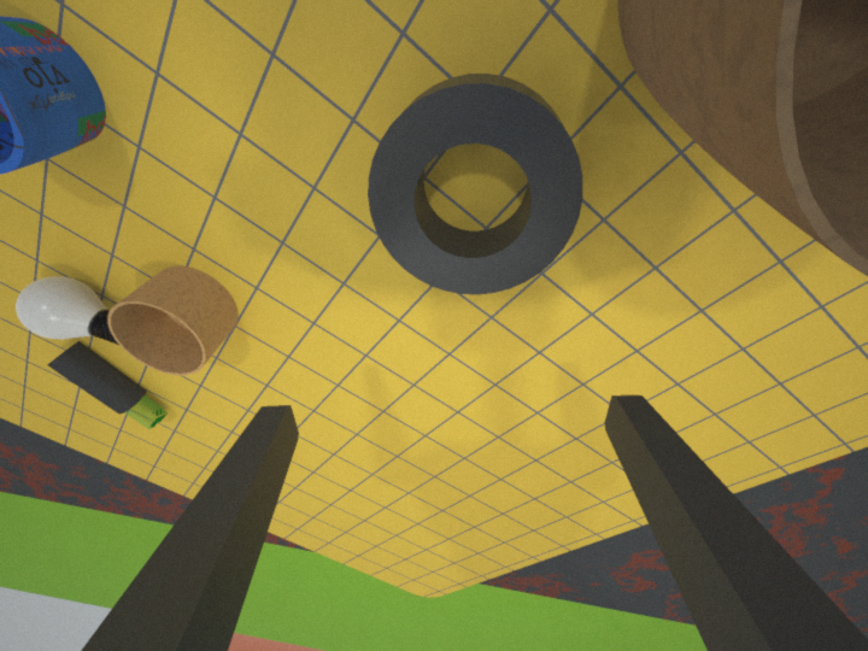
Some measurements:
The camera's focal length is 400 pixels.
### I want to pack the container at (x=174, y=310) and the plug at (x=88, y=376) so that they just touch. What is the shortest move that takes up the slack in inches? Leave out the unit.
2.1

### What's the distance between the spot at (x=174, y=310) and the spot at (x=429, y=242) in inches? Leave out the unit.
3.7

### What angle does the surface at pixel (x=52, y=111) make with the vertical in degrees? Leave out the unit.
1

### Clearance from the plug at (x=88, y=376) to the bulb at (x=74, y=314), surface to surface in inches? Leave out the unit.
0.8

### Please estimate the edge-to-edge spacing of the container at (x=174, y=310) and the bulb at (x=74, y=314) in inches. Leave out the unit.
0.3

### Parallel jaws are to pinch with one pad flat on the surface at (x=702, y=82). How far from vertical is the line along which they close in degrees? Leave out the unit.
89

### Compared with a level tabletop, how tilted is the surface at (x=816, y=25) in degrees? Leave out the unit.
0

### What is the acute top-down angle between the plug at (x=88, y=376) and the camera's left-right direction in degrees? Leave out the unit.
58

